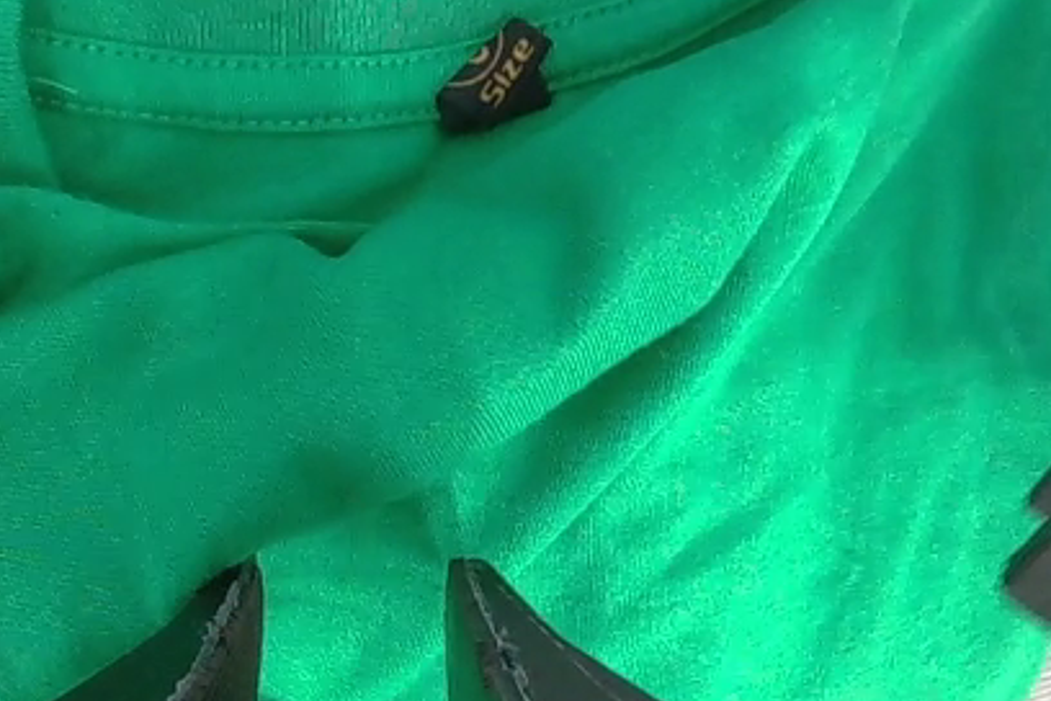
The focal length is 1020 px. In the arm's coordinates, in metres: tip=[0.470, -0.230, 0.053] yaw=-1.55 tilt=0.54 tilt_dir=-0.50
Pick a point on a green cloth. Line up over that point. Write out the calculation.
Green cloth: at (63, 271)
Spot straight below the gripper: (351, 553)
Offset right in the image: about -0.037 m
Offset up in the image: about 0.044 m
Image right, in the arm's axes = (cos(yaw), sin(yaw)) = (cos(-1.55), sin(-1.55)) = (0.021, -1.000)
Image up, in the arm's axes = (-sin(yaw), cos(yaw)) = (1.000, 0.021)
Move = offset right * image right + offset up * image up = -0.037 * (0.021, -1.000) + 0.044 * (1.000, 0.021) = (0.043, 0.038) m
Target = tip + move = (0.470, -0.230) + (0.043, 0.038) = (0.513, -0.192) m
Length of the move = sqrt(0.043^2 + 0.038^2) = 0.057 m
Lined up already (within 0.02 m)? 0.057 >= 0.02, so no
